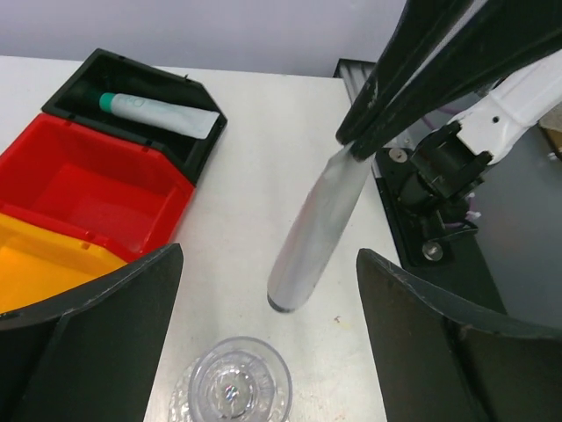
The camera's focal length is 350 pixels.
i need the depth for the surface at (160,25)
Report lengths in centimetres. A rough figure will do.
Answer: 53 cm.
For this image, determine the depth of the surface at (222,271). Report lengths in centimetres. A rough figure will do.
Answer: Roughly 41 cm.
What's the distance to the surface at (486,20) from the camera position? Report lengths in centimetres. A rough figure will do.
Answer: 8 cm or so.
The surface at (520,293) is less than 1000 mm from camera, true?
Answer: yes
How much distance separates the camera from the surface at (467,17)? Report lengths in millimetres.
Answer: 81 mm.
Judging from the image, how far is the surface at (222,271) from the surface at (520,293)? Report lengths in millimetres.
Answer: Around 420 mm, point to point.
